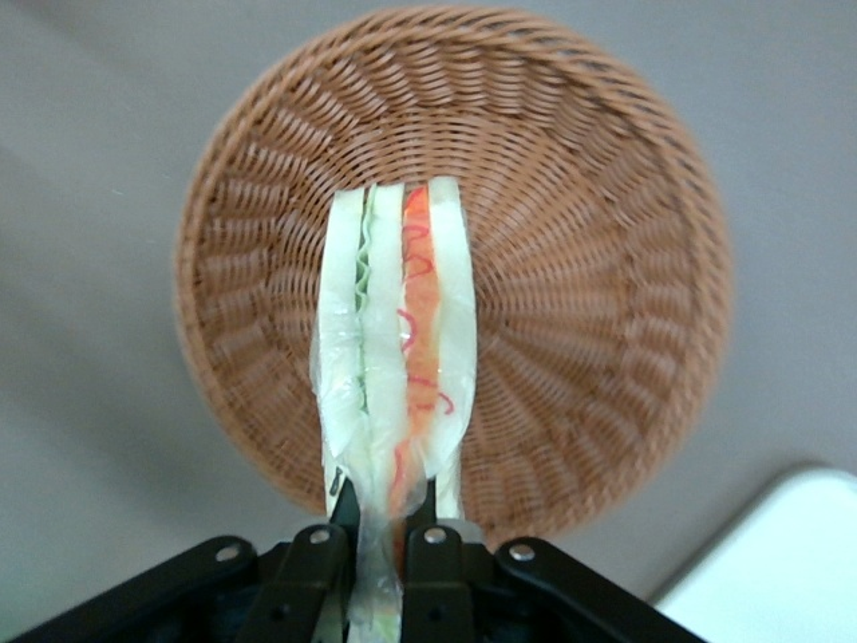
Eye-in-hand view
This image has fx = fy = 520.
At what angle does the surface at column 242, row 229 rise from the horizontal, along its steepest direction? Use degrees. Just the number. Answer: 60
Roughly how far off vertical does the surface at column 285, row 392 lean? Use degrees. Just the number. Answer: 32
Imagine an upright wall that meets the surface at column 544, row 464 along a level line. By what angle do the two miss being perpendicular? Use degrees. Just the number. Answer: 59
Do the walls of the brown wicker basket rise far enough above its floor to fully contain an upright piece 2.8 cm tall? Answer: yes
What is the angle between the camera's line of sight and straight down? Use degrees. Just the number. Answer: 15
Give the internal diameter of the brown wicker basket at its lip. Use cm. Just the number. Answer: 26.7
